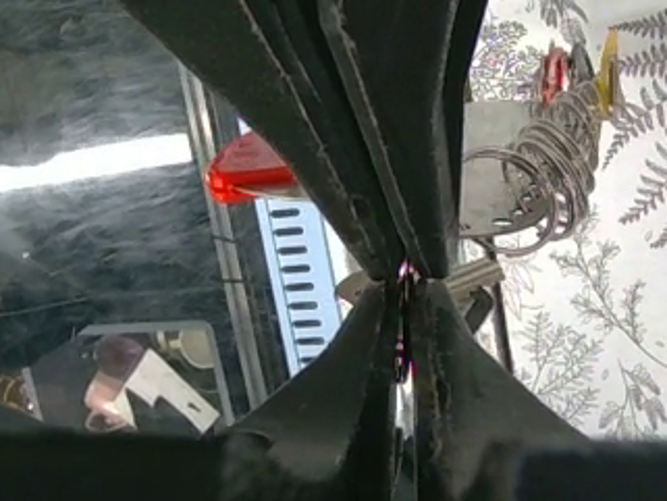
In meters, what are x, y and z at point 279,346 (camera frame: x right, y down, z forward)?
(-0.031, 0.056, 0.498)

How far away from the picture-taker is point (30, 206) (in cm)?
54.0

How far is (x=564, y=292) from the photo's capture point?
1.380 ft

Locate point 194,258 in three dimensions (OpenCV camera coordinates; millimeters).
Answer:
(-83, 4, 502)

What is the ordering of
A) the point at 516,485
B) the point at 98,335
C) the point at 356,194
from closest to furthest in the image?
1. the point at 516,485
2. the point at 356,194
3. the point at 98,335

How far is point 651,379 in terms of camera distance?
417 mm

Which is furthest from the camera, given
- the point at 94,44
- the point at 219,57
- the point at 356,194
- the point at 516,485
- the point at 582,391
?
the point at 94,44

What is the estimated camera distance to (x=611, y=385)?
42.6 cm

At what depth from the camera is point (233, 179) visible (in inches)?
7.62

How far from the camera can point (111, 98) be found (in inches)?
19.28

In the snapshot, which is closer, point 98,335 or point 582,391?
point 582,391

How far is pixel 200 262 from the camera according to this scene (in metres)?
0.50

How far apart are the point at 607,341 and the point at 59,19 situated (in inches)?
14.29

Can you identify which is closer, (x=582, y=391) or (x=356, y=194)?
(x=356, y=194)

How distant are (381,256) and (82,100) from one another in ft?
1.35

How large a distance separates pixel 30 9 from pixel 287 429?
1.562 feet

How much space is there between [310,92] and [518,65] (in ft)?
1.06

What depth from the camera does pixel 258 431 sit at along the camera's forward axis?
8.0cm

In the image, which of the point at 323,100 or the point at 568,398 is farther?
the point at 568,398

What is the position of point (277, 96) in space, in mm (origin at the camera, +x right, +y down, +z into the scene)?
(-6, -18, 96)

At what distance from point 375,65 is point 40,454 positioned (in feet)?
0.20

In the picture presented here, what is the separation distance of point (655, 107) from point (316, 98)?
0.32m

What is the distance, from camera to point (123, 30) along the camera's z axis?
47.2cm
